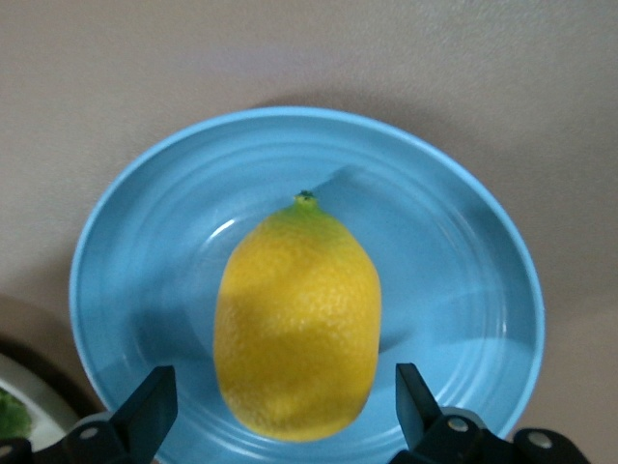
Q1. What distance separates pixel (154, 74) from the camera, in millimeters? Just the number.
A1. 156

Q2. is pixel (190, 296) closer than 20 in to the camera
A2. yes

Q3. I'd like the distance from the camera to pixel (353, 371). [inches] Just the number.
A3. 5.3

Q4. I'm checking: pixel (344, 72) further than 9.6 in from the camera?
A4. no

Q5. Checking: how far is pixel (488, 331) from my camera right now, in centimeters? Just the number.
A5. 15.9

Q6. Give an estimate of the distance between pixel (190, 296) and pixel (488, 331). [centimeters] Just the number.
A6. 13.7

